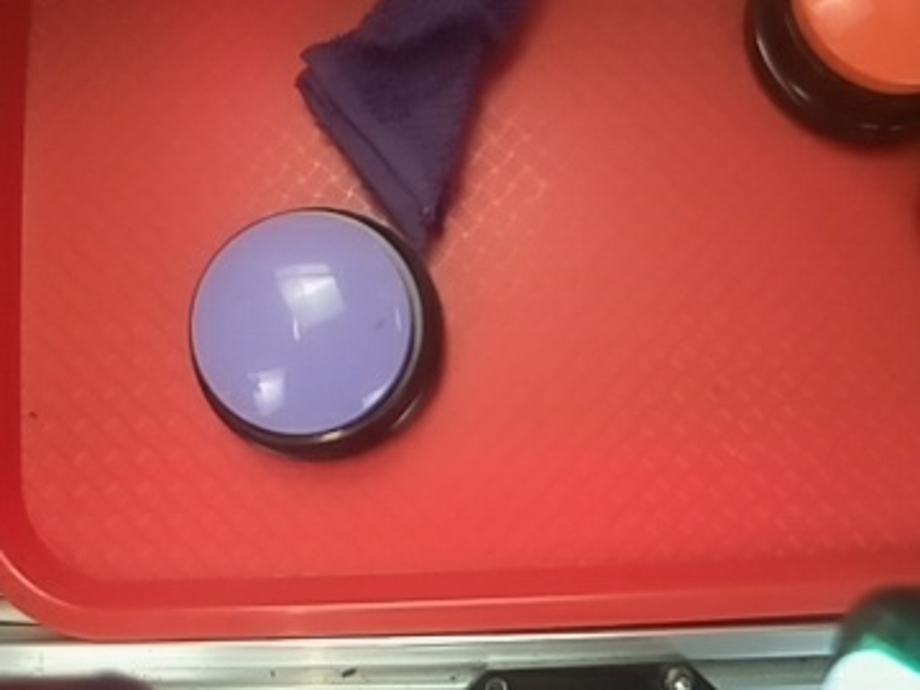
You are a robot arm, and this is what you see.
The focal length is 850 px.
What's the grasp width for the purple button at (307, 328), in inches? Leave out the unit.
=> 3.1
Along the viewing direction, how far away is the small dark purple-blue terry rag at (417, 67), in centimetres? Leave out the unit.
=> 28.6
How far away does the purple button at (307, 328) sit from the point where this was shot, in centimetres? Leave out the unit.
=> 26.7
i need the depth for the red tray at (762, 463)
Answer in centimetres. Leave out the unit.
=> 29.6
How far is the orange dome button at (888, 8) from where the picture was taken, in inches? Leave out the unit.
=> 10.8
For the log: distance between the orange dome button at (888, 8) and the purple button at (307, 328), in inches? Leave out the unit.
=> 8.6
